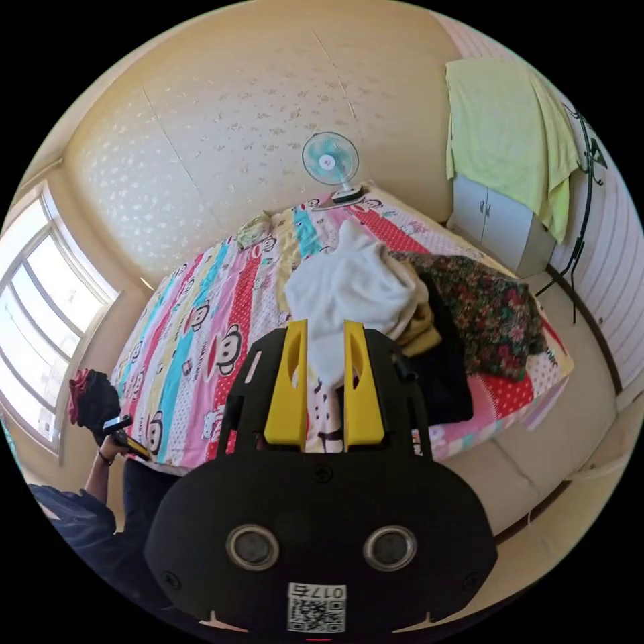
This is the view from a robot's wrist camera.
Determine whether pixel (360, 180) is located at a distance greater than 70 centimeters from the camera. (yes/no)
Yes.

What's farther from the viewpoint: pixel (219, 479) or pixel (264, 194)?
pixel (264, 194)

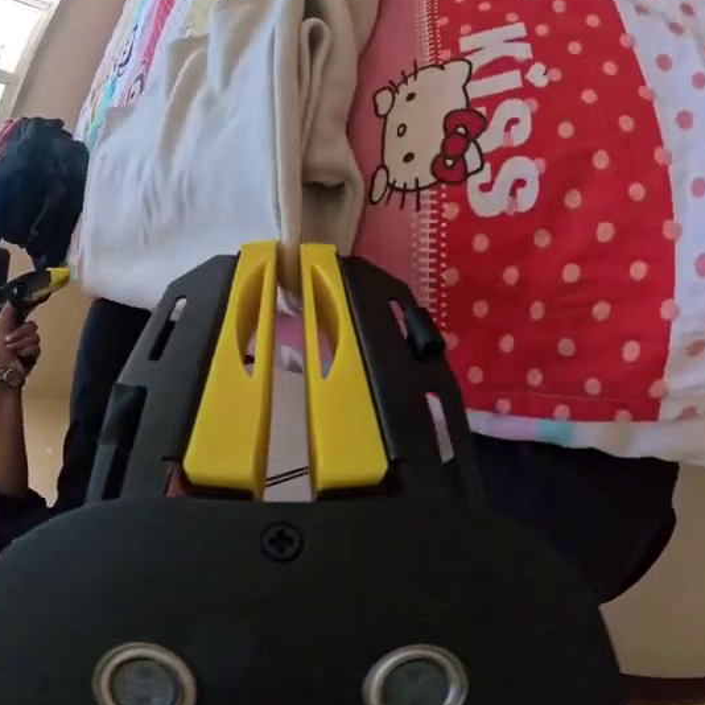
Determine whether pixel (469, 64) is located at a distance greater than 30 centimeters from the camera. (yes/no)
No.

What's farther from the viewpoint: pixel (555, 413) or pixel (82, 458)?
pixel (82, 458)

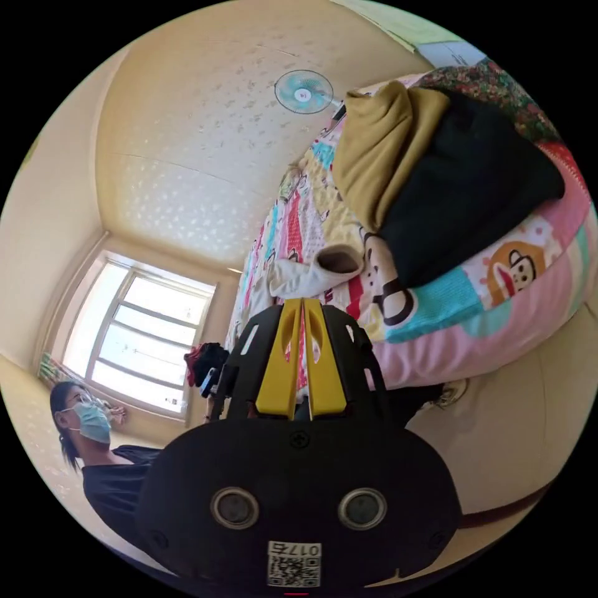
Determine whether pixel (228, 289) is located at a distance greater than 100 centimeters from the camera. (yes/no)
Yes.

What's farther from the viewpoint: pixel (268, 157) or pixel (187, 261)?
pixel (187, 261)

